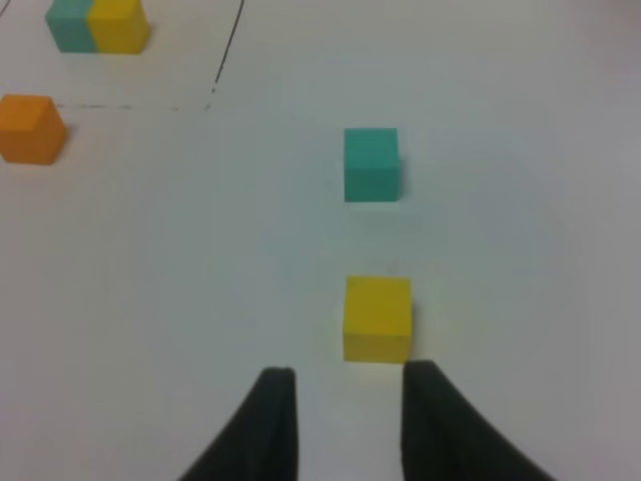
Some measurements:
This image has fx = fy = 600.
From the lens, the point at x=68, y=113 is about 0.507 metres away.
Seen from the camera, the teal cube seen at x=371, y=164 lies at a depth of 0.412 metres.
Straight-line distance, the teal cube seen at x=371, y=164 to the yellow cube seen at x=378, y=319: 0.119 metres.
